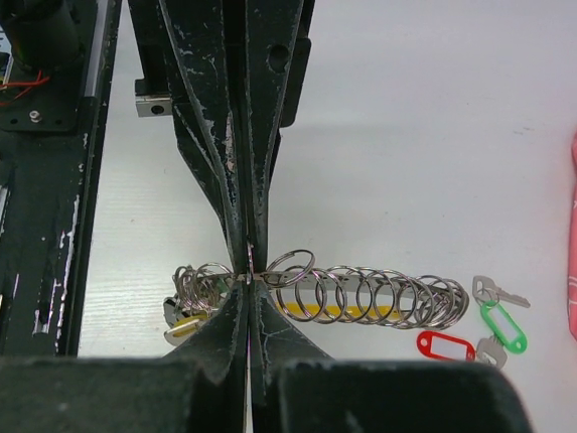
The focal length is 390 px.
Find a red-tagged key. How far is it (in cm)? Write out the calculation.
Pixel: (434, 344)
Edge pixels: (416, 343), (474, 348)
Apparent size = √((474 - 416)² + (348 - 343)²) = 58 px
Physical size ≈ 4.8 cm
Depth = focal length · physical size / apparent size = 390 · 4.8 / 58 = 32.3 cm
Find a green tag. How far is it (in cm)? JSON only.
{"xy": [494, 316], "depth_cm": 33.5}
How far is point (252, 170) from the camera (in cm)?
14.3
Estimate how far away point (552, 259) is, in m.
0.37
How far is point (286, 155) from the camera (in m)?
0.39
